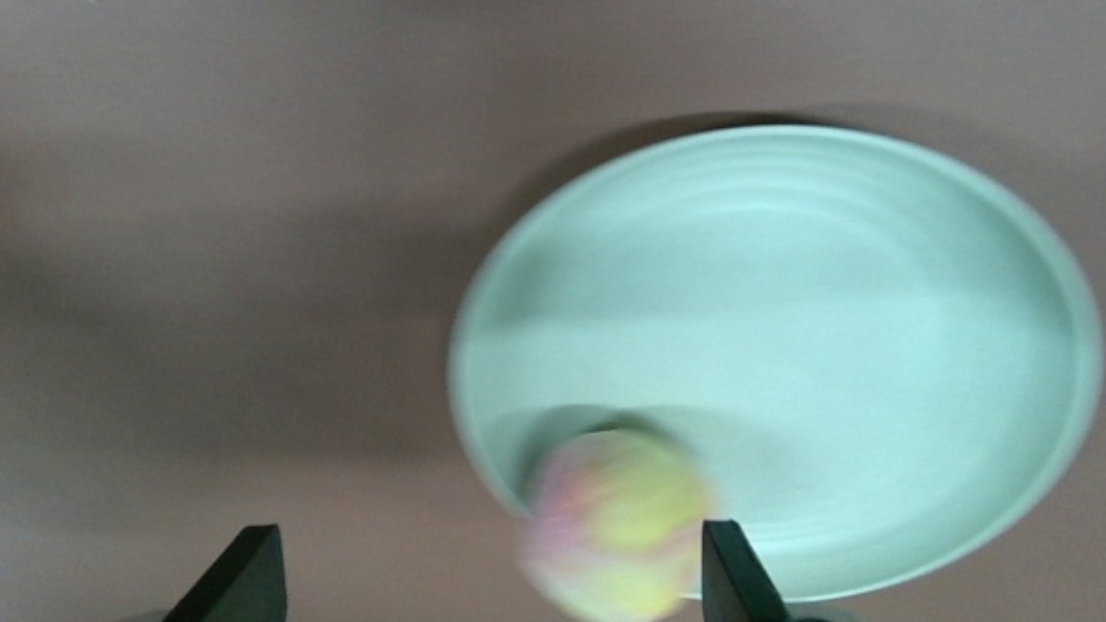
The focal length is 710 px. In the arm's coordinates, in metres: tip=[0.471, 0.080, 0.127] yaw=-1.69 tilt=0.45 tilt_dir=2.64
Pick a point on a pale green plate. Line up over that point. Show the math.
Pale green plate: pixel (862, 331)
Spot straight below the gripper: (564, 274)
Offset right in the image: about 0.112 m
Offset up in the image: about -0.018 m
Image right, in the arm's axes = (cos(yaw), sin(yaw)) = (cos(-1.69), sin(-1.69)) = (-0.119, -0.993)
Image up, in the arm's axes = (-sin(yaw), cos(yaw)) = (0.993, -0.119)
Move = offset right * image right + offset up * image up = 0.112 * (-0.119, -0.993) + (-0.018) * (0.993, -0.119) = (-0.031, -0.109) m
New position = tip + move = (0.471, 0.080) + (-0.031, -0.109) = (0.440, -0.029) m
Distance to move = sqrt((-0.031)^2 + (-0.109)^2) = 0.113 m
Lined up before the move (within 0.02 m)? 0.113 >= 0.02, so no
